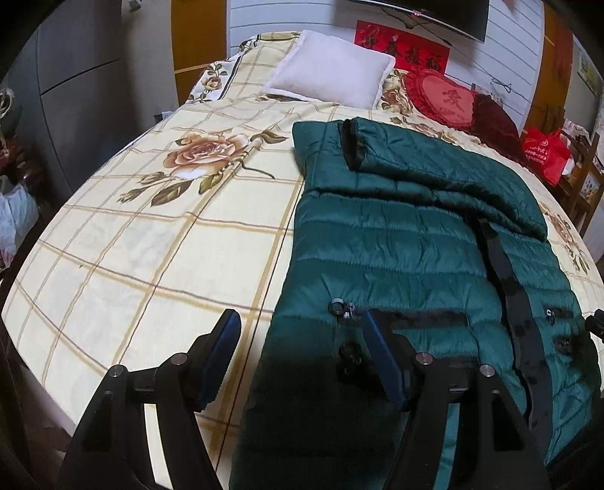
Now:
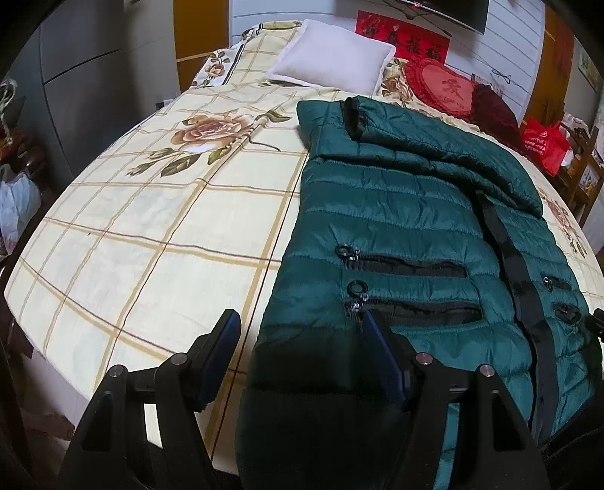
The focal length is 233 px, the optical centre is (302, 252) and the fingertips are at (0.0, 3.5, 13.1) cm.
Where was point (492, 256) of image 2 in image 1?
[494, 297]
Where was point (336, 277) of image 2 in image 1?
[328, 337]
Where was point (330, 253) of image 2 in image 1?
[323, 310]
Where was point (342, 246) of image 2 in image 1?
[335, 302]
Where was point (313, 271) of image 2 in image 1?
[304, 332]
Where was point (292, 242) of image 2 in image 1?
[284, 294]
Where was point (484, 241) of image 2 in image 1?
[487, 281]
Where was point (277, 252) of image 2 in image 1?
[268, 302]
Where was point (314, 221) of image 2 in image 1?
[307, 271]
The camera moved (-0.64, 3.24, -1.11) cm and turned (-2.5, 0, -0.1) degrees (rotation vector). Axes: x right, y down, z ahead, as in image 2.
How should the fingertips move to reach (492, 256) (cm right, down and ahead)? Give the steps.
In image 1: (494, 297)
Lens distortion: too large to triangulate
Estimated depth ≈ 16.9 cm
Right of the camera ≈ 18.4 cm
Down from the camera ≈ 0.3 cm
From the fingertips = (right, down, depth) − fingertips = (18.4, 0.3, 16.9) − (0.0, 3.5, 13.1) = (18.4, -3.2, 3.8) cm
Would the fingertips close on that exact spot? no
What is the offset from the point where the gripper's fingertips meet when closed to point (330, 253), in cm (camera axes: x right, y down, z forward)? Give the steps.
In image 1: (323, 310)
Lens distortion: small
Without the rotation = (323, 310) rotated by (2.5, 0, 0.1) degrees = (323, 299)
Disparity in y = 299 − 253 = 46 px
Pixels from centre = 299 − 252 = 47 px
Depth = (focal length × move down − pixels from centre × move ahead) / disparity = (233 × 3.24 − 47 × (-1.11)) / 46 = (754.92 − (-52.17)) / 46 = 807.09 / 46 = 17.5 cm
Right of the camera = (x − centre x) × depth / focal length = (330 − 302) × 17.5 / 233 = 2.1 cm
Down from the camera = (y − centre y) × depth / focal length = (253 − 252) × 17.5 / 233 = 0.1 cm
From the fingertips = (right, down, depth) − fingertips = (2.1, 0.1, 17.5) − (0.0, 3.5, 13.1) = (2.1, -3.4, 4.4) cm
Would the fingertips close on that exact spot? no
